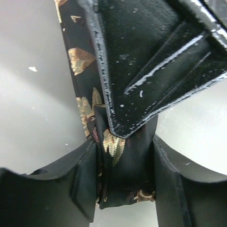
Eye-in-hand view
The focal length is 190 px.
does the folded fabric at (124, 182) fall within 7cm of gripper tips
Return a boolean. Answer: True
